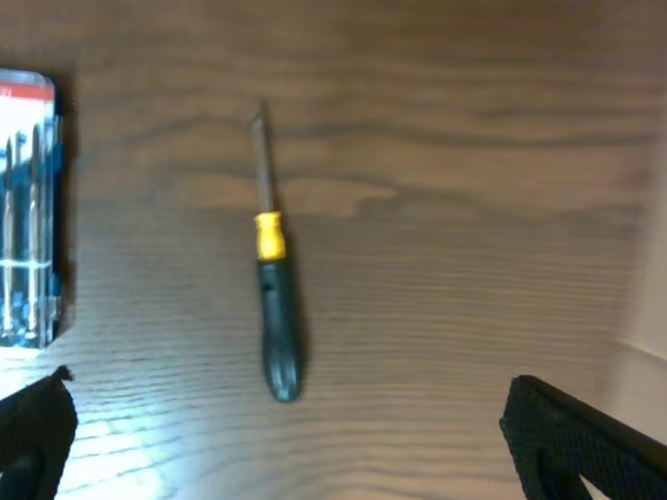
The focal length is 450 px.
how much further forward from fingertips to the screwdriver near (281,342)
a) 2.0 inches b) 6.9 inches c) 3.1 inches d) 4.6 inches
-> d
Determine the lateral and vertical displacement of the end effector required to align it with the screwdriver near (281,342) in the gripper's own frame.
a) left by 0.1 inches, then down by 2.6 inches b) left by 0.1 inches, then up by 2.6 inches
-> a
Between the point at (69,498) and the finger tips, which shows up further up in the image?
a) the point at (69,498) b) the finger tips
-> b
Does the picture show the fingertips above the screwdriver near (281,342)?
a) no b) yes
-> a
